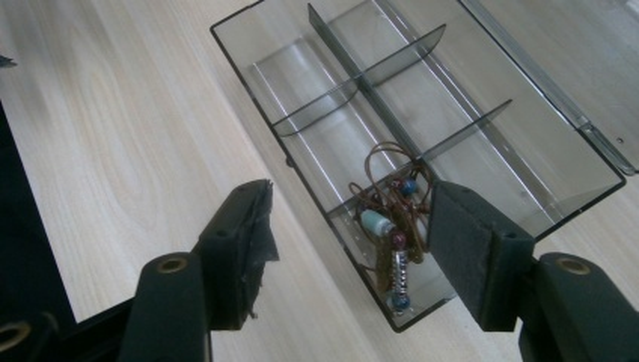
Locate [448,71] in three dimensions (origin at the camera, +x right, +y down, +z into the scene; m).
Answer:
(0.084, -0.071, 0.211)

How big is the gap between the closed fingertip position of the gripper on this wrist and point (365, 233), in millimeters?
72

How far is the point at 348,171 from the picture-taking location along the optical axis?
20.1 centimetres

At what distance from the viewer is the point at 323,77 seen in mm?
218

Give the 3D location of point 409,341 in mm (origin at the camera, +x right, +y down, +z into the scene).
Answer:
(49, 87, 177)

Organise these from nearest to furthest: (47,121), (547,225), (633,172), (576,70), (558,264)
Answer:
(558,264) < (633,172) < (547,225) < (576,70) < (47,121)

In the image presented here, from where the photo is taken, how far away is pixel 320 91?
0.216 m

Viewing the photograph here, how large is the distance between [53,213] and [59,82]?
97mm

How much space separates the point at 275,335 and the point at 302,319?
0.018 metres

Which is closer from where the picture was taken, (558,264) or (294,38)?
(558,264)

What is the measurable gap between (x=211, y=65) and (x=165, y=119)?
0.163 ft

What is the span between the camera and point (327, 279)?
0.188m

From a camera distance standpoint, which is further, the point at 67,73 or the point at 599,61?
the point at 67,73

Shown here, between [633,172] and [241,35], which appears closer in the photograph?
[633,172]

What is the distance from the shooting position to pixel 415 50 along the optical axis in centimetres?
20.2

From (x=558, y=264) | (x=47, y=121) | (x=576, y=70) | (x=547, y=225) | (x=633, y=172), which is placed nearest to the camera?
(x=558, y=264)

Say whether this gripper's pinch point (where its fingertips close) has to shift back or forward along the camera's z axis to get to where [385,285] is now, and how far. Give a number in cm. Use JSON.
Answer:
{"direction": "forward", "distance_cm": 4.1}

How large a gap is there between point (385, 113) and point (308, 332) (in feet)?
0.453

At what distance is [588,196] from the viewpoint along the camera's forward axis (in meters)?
0.160

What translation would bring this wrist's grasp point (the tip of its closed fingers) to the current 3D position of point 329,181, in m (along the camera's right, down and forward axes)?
(-0.002, -0.006, 0.089)

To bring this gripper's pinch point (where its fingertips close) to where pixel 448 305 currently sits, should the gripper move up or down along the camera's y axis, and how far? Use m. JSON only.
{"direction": "down", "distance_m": 0.062}

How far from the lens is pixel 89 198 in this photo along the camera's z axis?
21.3 cm

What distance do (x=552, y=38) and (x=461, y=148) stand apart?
10.1 centimetres

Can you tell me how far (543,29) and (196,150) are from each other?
0.243 metres

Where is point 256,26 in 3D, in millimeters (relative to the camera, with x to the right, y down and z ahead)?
(-43, -107, 227)

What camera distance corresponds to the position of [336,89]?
19.3cm

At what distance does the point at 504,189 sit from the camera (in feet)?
0.626
